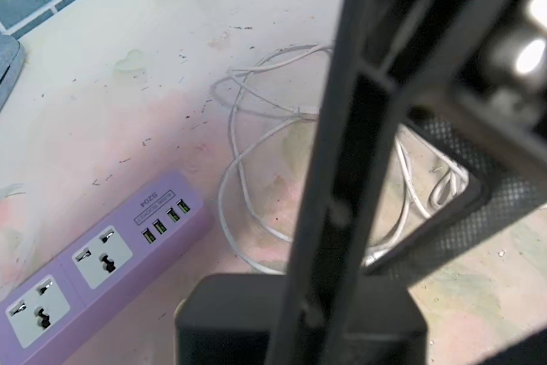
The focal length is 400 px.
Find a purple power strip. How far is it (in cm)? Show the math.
Position in the image: (86, 285)
Edge pixels: (69, 245), (124, 307)
Apparent span = √((124 − 69)² + (307 − 245)²) = 83 px
Real span ≈ 5.7 cm
Distance from the camera = focal length × real span / apparent span = 400 × 5.7 / 83 = 27.5 cm
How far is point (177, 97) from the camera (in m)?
0.398
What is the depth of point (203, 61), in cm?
42.4
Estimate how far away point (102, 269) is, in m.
0.276
